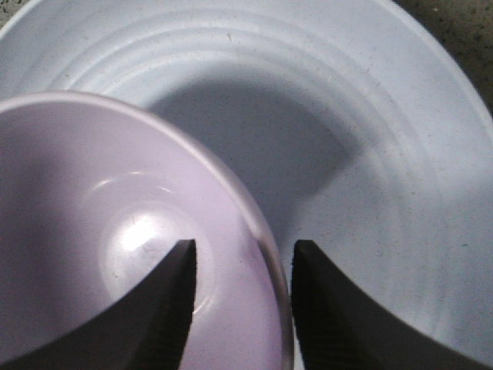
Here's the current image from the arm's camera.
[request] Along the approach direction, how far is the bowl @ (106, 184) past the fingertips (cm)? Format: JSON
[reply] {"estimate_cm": 3.1}
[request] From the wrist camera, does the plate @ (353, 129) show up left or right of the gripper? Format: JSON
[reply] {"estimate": "right"}
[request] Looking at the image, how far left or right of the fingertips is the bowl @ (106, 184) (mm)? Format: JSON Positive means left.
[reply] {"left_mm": 52}
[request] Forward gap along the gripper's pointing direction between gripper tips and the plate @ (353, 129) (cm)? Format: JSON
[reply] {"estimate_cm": 2.7}
